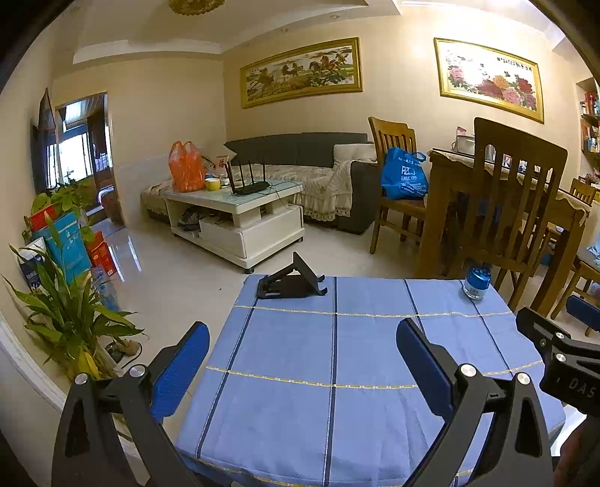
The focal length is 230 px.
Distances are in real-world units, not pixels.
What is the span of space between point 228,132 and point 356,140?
2.306 m

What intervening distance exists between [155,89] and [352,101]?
266.6 cm

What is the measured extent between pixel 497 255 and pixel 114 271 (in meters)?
2.479

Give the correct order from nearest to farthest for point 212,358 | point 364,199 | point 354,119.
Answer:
point 212,358
point 364,199
point 354,119

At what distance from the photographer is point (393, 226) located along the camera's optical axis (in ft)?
4.455

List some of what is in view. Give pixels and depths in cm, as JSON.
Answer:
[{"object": "black phone stand", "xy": [290, 284], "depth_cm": 51.0}]

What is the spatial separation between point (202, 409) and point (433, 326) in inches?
16.62

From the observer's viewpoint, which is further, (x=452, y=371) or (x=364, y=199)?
(x=364, y=199)

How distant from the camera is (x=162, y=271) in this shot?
4.856 ft

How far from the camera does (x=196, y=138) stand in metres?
2.917

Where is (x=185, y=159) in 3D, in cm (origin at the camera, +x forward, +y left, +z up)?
(158.4, 94.5, 80.6)

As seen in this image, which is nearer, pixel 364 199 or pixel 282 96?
pixel 364 199

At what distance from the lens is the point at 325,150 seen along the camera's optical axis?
2.278 meters

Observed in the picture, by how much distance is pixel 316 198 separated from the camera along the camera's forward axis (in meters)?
1.850

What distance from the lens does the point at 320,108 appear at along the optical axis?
2330mm

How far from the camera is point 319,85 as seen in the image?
2.190 meters

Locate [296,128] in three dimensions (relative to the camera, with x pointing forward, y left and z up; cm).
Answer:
(261.8, 6.4, 167.0)

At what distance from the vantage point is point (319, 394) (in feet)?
0.939
